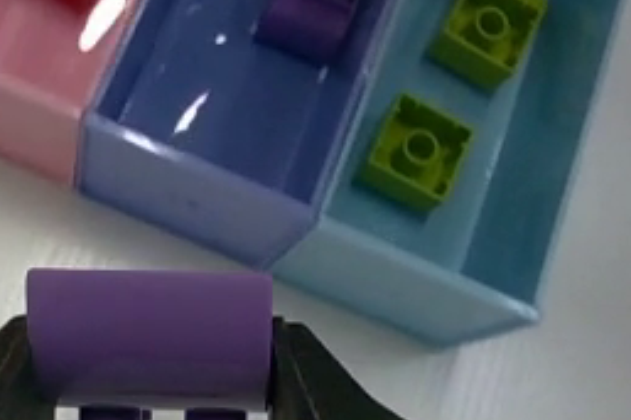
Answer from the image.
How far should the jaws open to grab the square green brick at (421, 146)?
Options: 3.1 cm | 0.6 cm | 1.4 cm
3.1 cm

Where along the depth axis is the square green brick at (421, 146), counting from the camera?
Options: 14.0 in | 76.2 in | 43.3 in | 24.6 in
14.0 in

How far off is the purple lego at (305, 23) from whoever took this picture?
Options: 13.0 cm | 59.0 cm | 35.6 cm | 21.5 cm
35.6 cm

